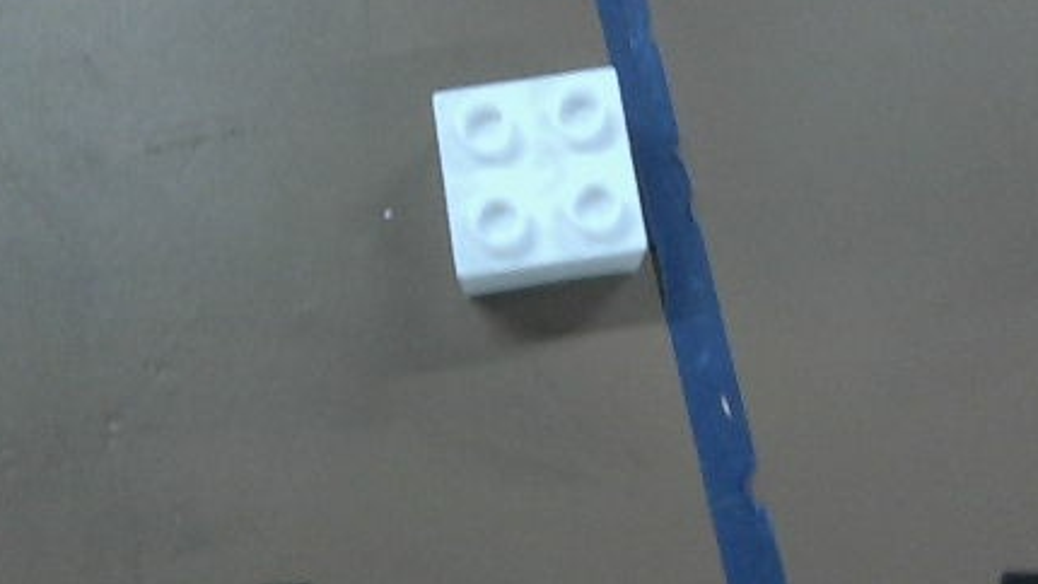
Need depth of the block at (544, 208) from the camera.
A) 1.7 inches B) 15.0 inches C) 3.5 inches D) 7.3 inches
D
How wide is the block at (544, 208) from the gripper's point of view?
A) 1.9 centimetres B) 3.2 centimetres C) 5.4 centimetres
B
